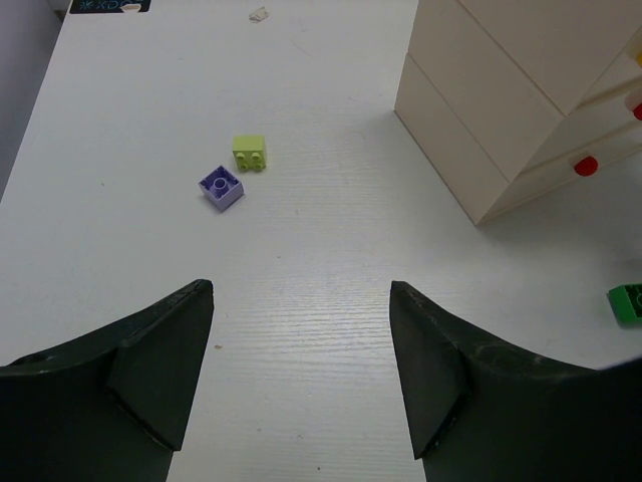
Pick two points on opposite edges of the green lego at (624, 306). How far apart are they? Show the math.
True size ≈ 3.5 cm
Opposite edges: (624, 285), (624, 323)
Size in pixels = 323 - 285 = 38 px
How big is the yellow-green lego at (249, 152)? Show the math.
True size ≈ 3.5 cm
Opposite edges: (249, 136), (249, 169)
Size in pixels = 169 - 136 = 33 px
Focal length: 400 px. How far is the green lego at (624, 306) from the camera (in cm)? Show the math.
Depth = focal length × true size / size in pixels = 400 × 3.5 / 38 = 36.8 cm
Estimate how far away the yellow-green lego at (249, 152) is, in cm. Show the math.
Depth = focal length × true size / size in pixels = 400 × 3.5 / 33 = 42.4 cm
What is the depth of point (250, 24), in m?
0.526
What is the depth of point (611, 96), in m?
0.254
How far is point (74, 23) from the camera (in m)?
0.535
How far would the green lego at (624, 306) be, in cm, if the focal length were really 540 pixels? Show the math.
Depth = focal length × true size / size in pixels = 540 × 3.5 / 38 = 49.7 cm
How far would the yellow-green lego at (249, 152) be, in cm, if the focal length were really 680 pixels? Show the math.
Depth = focal length × true size / size in pixels = 680 × 3.5 / 33 = 72.1 cm
